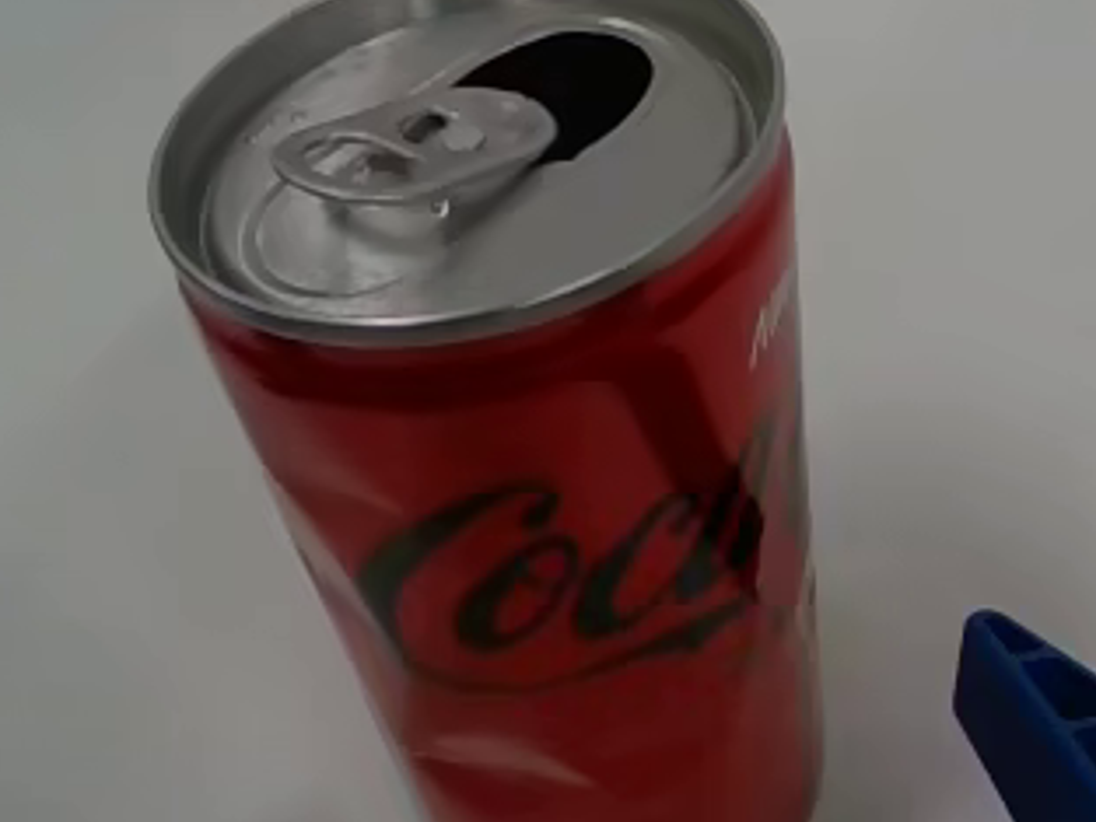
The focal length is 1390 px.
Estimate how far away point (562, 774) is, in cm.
13.3
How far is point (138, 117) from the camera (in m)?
0.328
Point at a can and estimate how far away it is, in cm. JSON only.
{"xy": [509, 550], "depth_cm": 11.0}
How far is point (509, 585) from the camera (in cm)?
11.3
